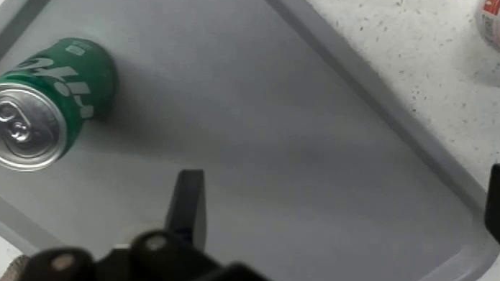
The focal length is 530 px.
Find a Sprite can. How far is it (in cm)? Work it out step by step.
Position in the image: (52, 93)
Endpoints: (17, 66), (76, 137)
Span in the image = √((76 - 17)² + (137 - 66)²) = 92 px
Actual span ≈ 5.1 cm
Distance from the camera = focal length · actual span / span in the image = 530 · 5.1 / 92 = 29.4 cm
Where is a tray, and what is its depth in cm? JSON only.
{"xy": [254, 103], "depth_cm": 39.1}
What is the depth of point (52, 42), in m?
0.376
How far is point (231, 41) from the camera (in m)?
0.373
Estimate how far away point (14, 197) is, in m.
0.426
